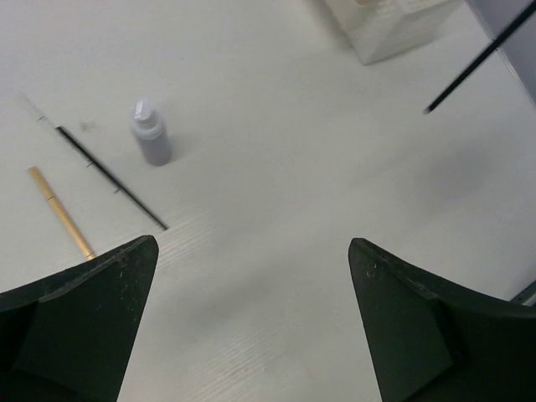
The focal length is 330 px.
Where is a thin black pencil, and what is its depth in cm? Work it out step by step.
Location: (62, 131)
Edge pixels: (57, 127), (166, 229)
Span in the image = sqrt((166 - 57)^2 + (229 - 127)^2) = 149 px
Actual span: about 16.3 cm
Depth = focal length * actual span / span in the image = 330 * 16.3 / 149 = 36.1 cm
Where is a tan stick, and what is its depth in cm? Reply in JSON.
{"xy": [34, 172], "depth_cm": 34.2}
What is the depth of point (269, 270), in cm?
37.7
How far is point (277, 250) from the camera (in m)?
0.383
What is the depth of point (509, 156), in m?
0.489
